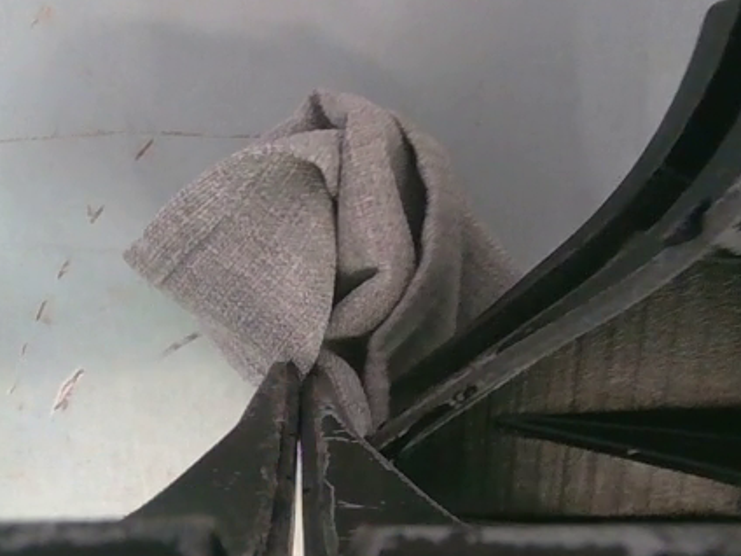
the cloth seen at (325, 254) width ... 0.064 metres
